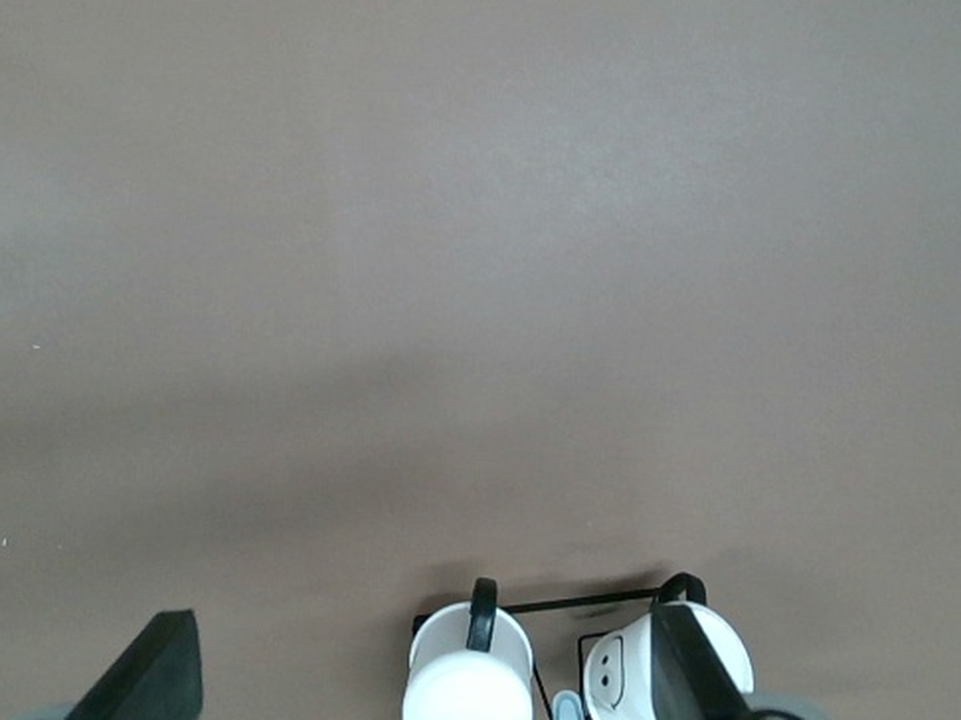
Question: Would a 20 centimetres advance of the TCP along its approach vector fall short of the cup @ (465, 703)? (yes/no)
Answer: yes

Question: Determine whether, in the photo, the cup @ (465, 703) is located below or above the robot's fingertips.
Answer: below

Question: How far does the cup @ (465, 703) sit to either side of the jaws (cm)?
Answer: right by 0.6 centimetres

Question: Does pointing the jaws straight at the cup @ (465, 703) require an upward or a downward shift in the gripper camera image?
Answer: down

